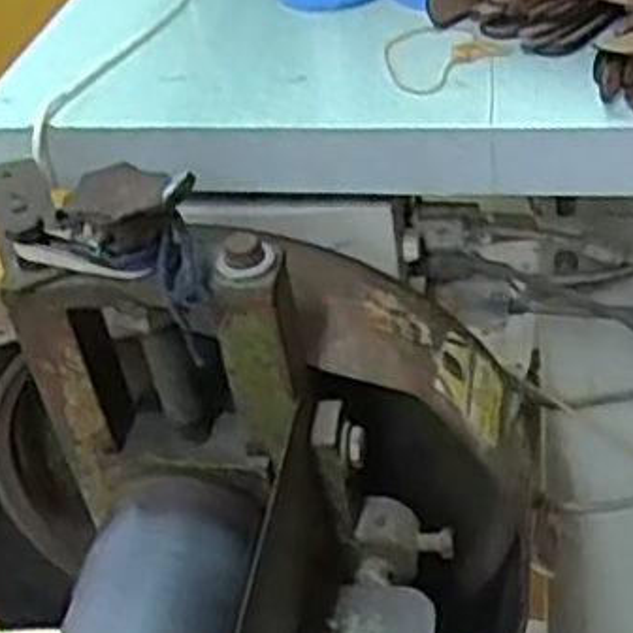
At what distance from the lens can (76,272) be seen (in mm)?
443

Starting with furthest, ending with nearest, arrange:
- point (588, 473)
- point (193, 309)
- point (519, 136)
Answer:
point (588, 473) > point (519, 136) > point (193, 309)

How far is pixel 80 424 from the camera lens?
0.50m

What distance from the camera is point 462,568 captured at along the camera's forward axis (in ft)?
2.06

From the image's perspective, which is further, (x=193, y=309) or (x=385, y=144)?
(x=385, y=144)

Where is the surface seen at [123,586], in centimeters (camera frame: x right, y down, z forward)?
(-7.6, 10.7, 44.4)

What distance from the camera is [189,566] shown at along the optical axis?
1.471ft

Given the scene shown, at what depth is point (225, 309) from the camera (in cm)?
44.3

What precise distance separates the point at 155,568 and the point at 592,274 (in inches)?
13.10

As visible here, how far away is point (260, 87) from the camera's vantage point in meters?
0.56

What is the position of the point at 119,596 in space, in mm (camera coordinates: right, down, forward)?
(-77, 110, 441)

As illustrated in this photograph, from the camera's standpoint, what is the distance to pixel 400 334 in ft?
1.72

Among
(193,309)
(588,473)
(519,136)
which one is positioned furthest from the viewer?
(588,473)

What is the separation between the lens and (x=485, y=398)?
54.8 cm

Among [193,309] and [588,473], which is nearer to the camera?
[193,309]

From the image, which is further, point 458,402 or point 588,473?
point 588,473

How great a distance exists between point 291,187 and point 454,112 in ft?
0.30

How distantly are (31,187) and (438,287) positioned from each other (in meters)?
0.24

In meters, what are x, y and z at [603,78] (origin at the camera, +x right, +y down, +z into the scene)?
(0.131, -0.109, 0.486)

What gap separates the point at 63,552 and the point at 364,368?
0.27 m

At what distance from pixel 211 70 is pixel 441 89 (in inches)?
5.13

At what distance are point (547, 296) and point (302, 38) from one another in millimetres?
206

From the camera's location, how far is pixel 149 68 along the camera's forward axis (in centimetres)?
59.2
